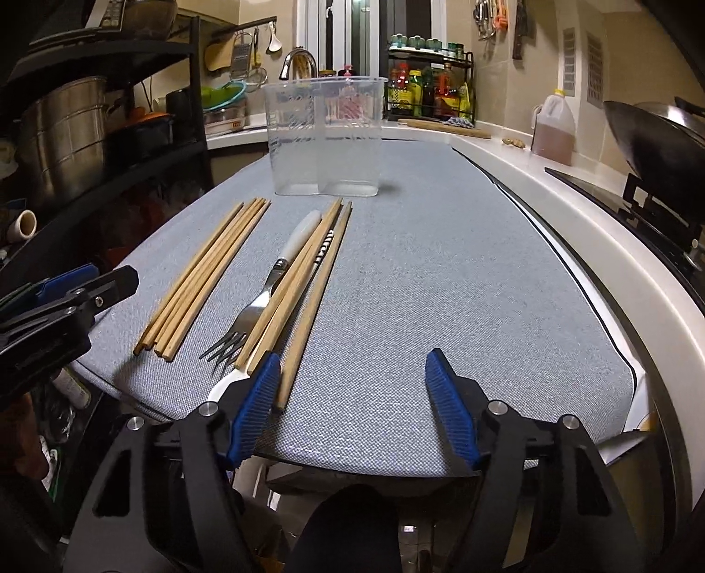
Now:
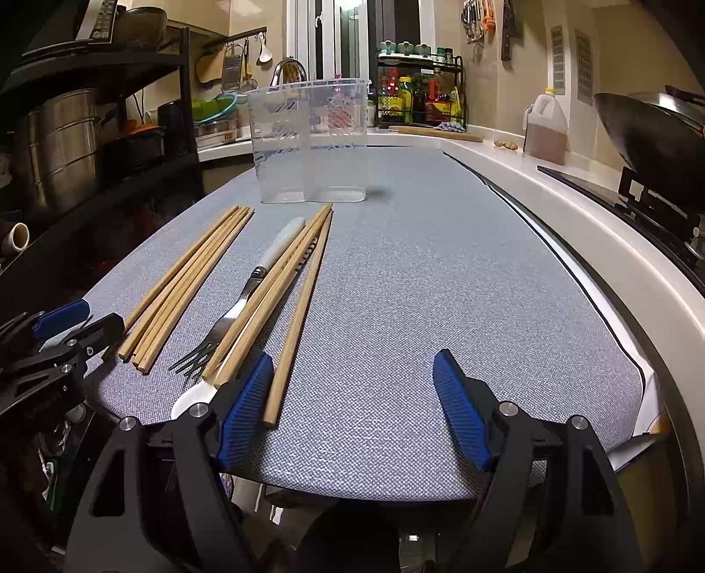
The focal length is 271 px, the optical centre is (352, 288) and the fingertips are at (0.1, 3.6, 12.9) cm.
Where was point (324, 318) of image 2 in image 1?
[345, 309]
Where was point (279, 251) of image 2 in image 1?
[298, 243]
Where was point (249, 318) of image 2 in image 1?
[276, 309]
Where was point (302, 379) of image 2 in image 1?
[328, 366]
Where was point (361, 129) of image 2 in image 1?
[374, 123]
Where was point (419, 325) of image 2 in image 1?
[432, 319]
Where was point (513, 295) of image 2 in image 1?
[517, 293]
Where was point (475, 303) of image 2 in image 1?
[483, 299]
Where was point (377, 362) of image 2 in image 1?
[396, 351]
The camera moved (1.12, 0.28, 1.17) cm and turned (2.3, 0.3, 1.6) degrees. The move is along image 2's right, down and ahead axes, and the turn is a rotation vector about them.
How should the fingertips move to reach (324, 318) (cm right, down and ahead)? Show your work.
Match in image 1: (345, 309)
Lens distortion: small
Without the rotation = (345, 309) rotated by (-2.3, -0.3, -1.6) degrees = (344, 320)
Parallax in x = 344 - 324 = 20 px
Pixels from centre = 344 - 352 = -8 px
Depth = (focal length * move right - pixels from centre * move ahead) / parallax = (271 * 1.12 - (-8) * 1.17) / 20 = (303.52 - (-9.36)) / 20 = 312.88 / 20 = 15.6 cm
Right of the camera = (x - centre x) * depth / focal length = (324 - 352) * 15.6 / 271 = -1.6 cm
Down from the camera = (y - centre y) * depth / focal length = (318 - 288) * 15.6 / 271 = 1.7 cm
Offset = (right, down, depth) - fingertips = (-1.6, 1.7, 15.6) - (0.1, 3.6, 12.9) = (-1.7, -1.9, 2.7) cm
Between the fingers? no
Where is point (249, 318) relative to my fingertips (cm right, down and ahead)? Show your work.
Match in image 1: (276, 309)
Lens distortion: too large to triangulate
Depth ≈ 14.4 cm
Right of the camera ≈ -5.8 cm
Down from the camera ≈ 1.7 cm
Offset = (right, down, depth) - fingertips = (-5.8, 1.7, 14.4) - (0.1, 3.6, 12.9) = (-5.9, -1.9, 1.5) cm
Between the fingers? no
